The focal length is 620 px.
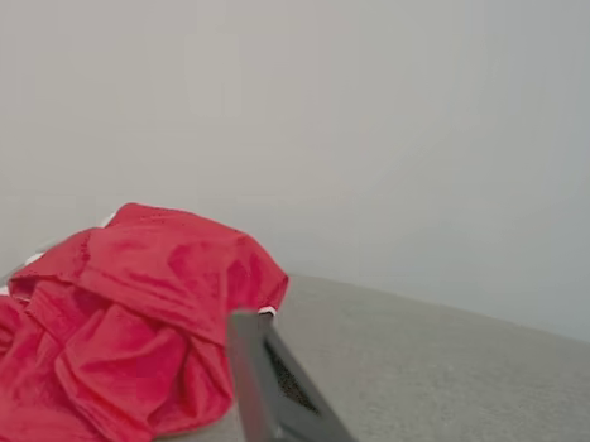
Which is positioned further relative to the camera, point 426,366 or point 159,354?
point 426,366

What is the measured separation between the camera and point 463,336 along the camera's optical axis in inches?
18.89

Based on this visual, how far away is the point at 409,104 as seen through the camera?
636mm

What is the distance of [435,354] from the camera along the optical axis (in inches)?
17.73

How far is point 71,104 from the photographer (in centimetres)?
65.8

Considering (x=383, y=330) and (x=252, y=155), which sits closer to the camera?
(x=383, y=330)

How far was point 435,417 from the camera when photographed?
0.39 meters

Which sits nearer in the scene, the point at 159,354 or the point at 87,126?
the point at 159,354

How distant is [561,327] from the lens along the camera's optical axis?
2.361 feet

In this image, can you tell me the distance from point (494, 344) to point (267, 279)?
187mm

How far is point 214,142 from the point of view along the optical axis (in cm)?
66.4

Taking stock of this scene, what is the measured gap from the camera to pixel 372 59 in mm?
621

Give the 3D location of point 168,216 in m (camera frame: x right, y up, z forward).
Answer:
(-0.084, 0.003, 0.418)

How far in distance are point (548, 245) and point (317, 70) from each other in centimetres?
28.1

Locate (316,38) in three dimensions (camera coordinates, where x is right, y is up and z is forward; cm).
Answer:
(1.8, 17.2, 61.5)

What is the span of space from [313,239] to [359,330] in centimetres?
24.7

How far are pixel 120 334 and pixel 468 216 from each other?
0.44m
